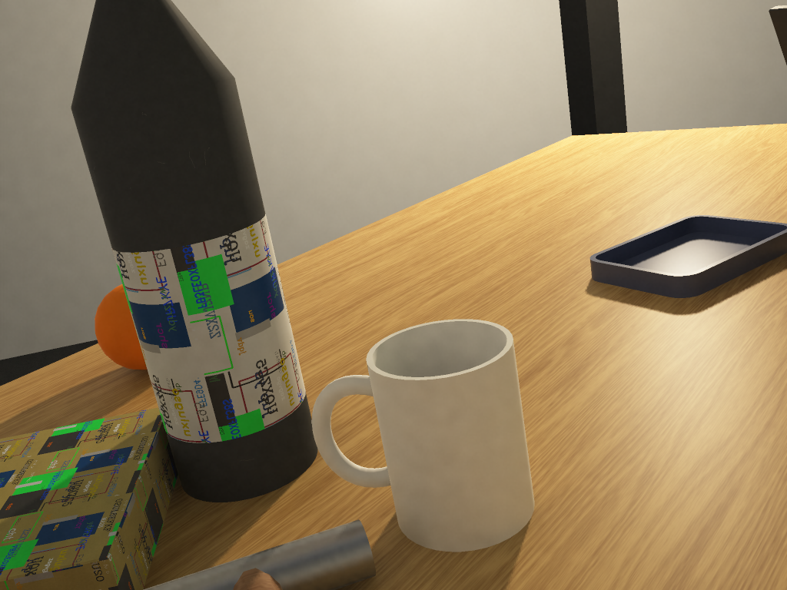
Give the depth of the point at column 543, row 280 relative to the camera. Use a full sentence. The point at column 543, row 280 sits 0.738 m from the camera.
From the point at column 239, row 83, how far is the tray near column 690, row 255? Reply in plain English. Straight-line distance, the point at column 239, row 83 to the tray near column 690, row 255: 2.756 m.
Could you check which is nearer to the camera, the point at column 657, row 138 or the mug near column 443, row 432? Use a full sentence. Comparing the point at column 657, row 138 and the mug near column 443, row 432, the smaller distance from the camera belongs to the mug near column 443, row 432.
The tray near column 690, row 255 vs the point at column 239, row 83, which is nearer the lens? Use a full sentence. When the tray near column 690, row 255 and the point at column 239, row 83 are compared by distance to the camera, the closer is the tray near column 690, row 255.
